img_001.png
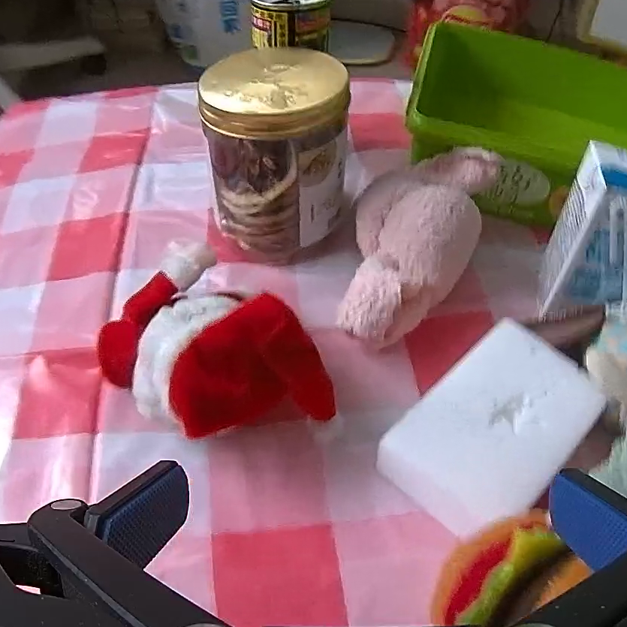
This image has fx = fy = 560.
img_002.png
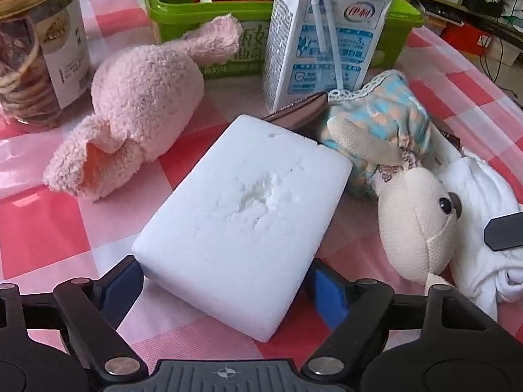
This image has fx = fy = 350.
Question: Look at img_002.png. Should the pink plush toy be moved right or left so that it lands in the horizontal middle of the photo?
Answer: right

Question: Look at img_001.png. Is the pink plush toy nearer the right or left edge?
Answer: right

